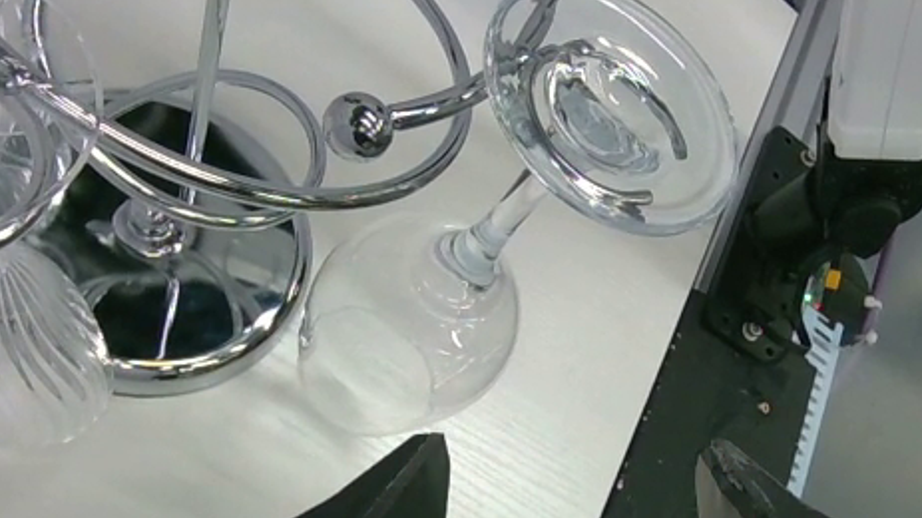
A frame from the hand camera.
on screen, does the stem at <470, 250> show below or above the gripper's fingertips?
above
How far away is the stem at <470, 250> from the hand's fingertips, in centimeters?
11.1
